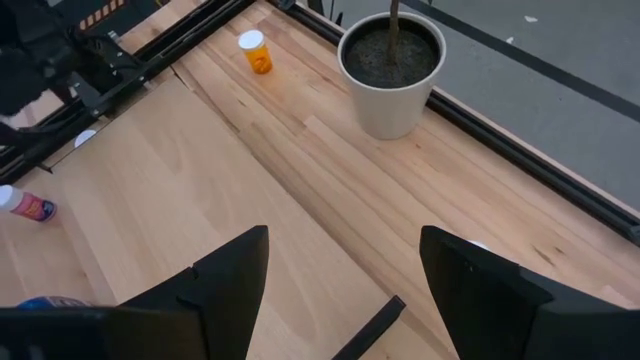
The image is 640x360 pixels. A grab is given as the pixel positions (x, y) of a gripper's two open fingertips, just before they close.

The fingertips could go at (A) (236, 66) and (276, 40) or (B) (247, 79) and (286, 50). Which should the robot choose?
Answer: A

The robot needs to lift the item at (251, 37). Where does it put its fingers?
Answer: [[240, 59], [272, 45]]

